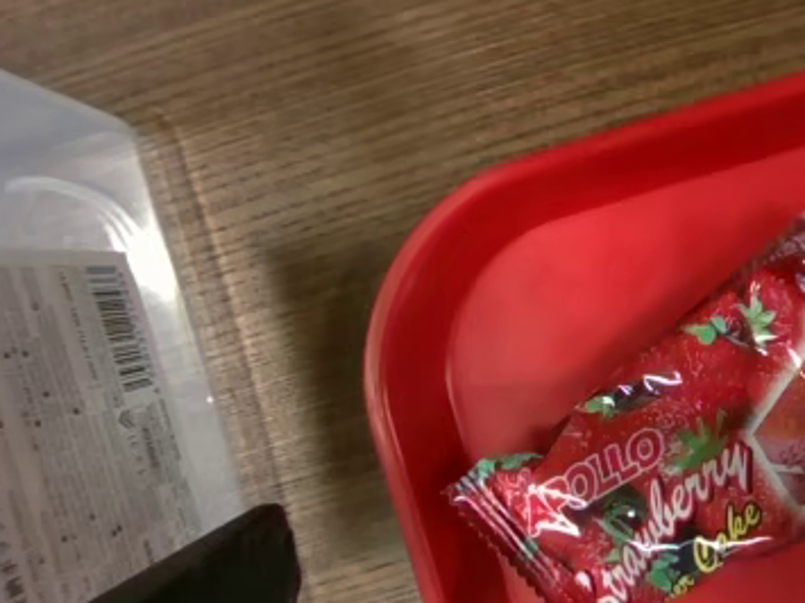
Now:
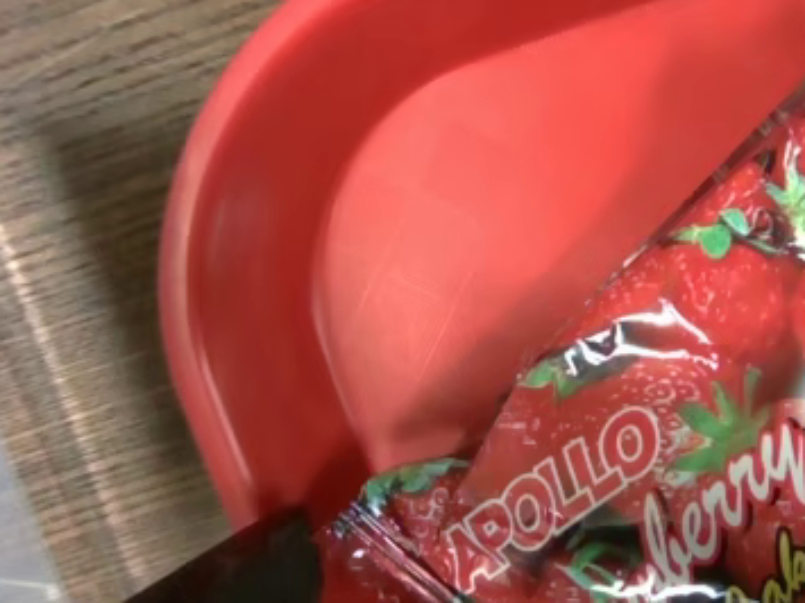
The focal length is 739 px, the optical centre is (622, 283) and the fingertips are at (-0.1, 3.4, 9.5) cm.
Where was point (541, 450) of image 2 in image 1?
[590, 449]
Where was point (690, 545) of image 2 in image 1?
[675, 509]
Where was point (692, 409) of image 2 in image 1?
[684, 432]
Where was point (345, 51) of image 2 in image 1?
[480, 216]
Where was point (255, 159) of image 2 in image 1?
[420, 279]
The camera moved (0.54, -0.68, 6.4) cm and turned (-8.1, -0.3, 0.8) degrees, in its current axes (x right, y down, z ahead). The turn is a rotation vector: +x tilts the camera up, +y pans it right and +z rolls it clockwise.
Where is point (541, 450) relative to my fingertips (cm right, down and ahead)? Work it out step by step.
Same point in image 1: (590, 449)
Lens distortion: small
Without the rotation = (590, 449) rotated by (8.1, 0.3, -0.8) degrees = (596, 342)
Disparity in y = 342 - 450 = -108 px
Pixels from centre = 342 - 283 = 59 px
Depth = (focal length * move down - pixels from centre * move ahead) / disparity = (739 * (-0.68) - 59 * 6.4) / (-108) = (-502.52 - 377.6) / (-108) = -880.12 / (-108) = 8.1 cm
Right of the camera = (x - centre x) * depth / focal length = (541 - 622) * 8.1 / 739 = -0.9 cm
Down from the camera = (y - centre y) * depth / focal length = (450 - 283) * 8.1 / 739 = 1.8 cm
Offset = (right, down, depth) - fingertips = (-0.9, 1.8, 8.1) - (-0.1, 3.4, 9.5) = (-0.8, -1.6, -1.4) cm
Between the fingers? no
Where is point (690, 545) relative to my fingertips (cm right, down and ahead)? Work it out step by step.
Same point in image 1: (675, 509)
Lens distortion: small
Without the rotation = (675, 509) rotated by (8.1, 0.3, -0.8) degrees = (679, 398)
Disparity in y = 398 - 545 = -147 px
Pixels from centre = 398 - 283 = 115 px
Depth = (focal length * move down - pixels from centre * move ahead) / disparity = (739 * (-0.68) - 115 * 6.4) / (-147) = (-502.52 - 736) / (-147) = -1238.52 / (-147) = 8.4 cm
Right of the camera = (x - centre x) * depth / focal length = (690 - 622) * 8.4 / 739 = 0.8 cm
Down from the camera = (y - centre y) * depth / focal length = (545 - 283) * 8.4 / 739 = 3.0 cm
Offset = (right, down, depth) - fingertips = (0.8, 3.0, 8.4) - (-0.1, 3.4, 9.5) = (0.9, -0.4, -1.1) cm
Between the fingers? yes
